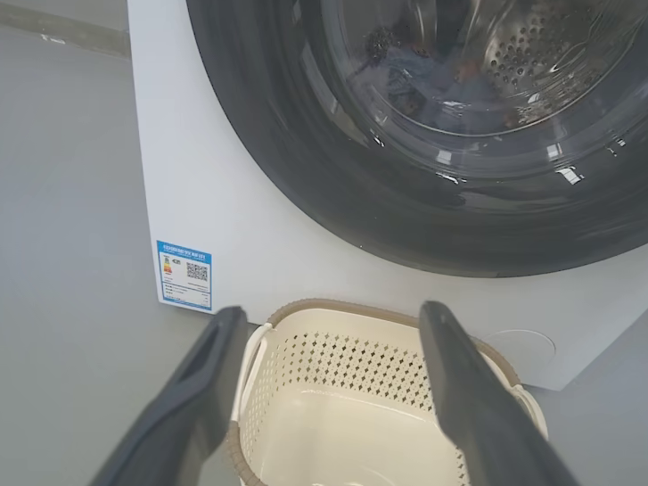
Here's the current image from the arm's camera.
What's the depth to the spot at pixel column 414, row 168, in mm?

386 millimeters

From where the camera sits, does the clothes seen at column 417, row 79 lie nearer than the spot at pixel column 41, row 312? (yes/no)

yes

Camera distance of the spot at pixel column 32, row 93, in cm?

95.7 centimeters

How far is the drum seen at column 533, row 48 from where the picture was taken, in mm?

348 millimeters

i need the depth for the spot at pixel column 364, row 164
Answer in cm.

38.0 centimeters

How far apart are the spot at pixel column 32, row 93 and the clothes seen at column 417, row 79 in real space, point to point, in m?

0.937 meters

